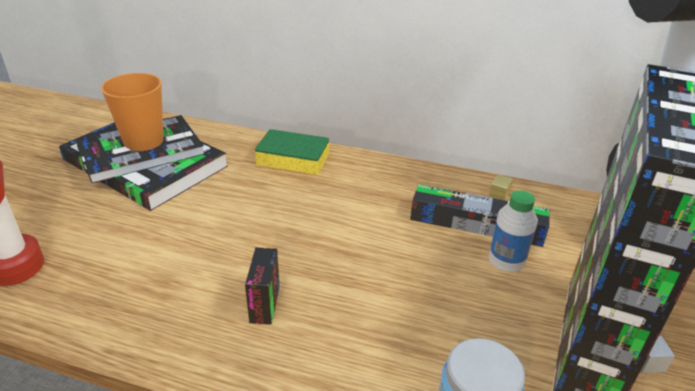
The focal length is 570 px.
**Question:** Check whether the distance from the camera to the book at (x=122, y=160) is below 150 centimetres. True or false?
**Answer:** True.

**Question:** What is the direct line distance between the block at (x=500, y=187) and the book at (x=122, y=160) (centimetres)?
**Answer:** 58.4

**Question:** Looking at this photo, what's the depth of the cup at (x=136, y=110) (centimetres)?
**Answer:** 84.9

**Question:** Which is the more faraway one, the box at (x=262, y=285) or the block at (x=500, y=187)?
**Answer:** block

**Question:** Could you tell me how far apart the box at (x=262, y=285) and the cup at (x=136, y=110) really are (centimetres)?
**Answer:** 38.4

